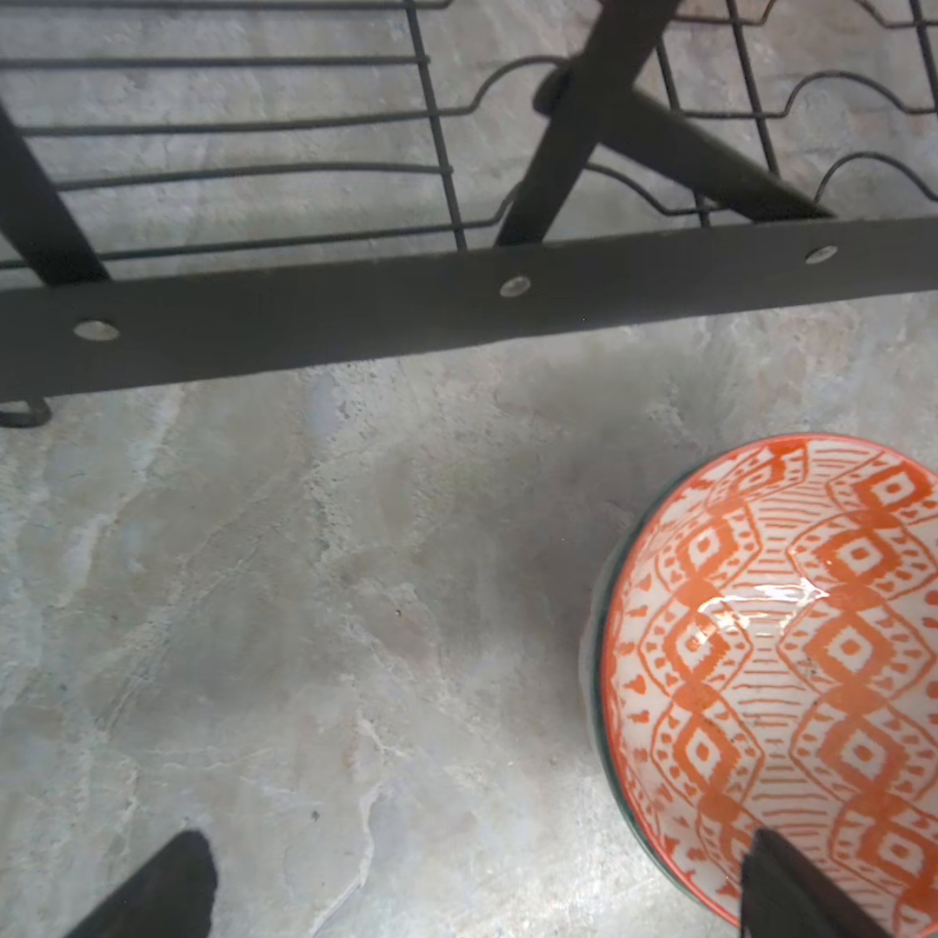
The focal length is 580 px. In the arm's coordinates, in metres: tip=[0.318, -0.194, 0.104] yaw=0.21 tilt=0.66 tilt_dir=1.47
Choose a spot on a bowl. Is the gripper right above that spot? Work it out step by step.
Bowl: at (814, 670)
Spot straight below the gripper: (412, 741)
Gap right in the picture ~ 0.124 m
Gap up in the picture ~ 0.020 m
Picture right, in the arm's axes = (cos(yaw), sin(yaw)) = (cos(0.21), sin(0.21)) = (0.978, 0.208)
Picture up, in the arm's axes = (-sin(yaw), cos(yaw)) = (-0.208, 0.978)
Move = gap right * picture right + gap up * picture up = 0.124 * (0.978, 0.208) + 0.020 * (-0.208, 0.978) = (0.117, 0.045) m
New position = tip + move = (0.318, -0.194) + (0.117, 0.045) = (0.435, -0.149) m
Length of the move = sqrt(0.117**2 + 0.045**2) = 0.125 m
Lined up (within 0.02 m)? 0.125 >= 0.02, so no
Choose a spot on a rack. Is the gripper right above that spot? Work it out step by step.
Rack: at (396, 228)
Spot straight below the gripper: (412, 741)
Gap right in the picture ~ -0.009 m
Gap up in the picture ~ 0.158 m
Picture right, in the arm's axes = (cos(yaw), sin(yaw)) = (cos(0.21), sin(0.21)) = (0.978, 0.208)
Picture up, in the arm's axes = (-sin(yaw), cos(yaw)) = (-0.208, 0.978)
Move = gap right * picture right + gap up * picture up = -0.009 * (0.978, 0.208) + 0.158 * (-0.208, 0.978) = (-0.042, 0.153) m
New position = tip + move = (0.318, -0.194) + (-0.042, 0.153) = (0.276, -0.041) m
Length of the move = sqrt((-0.042)**2 + 0.153**2) = 0.159 m
Lined up (within 0.02 m)? 0.159 >= 0.02, so no
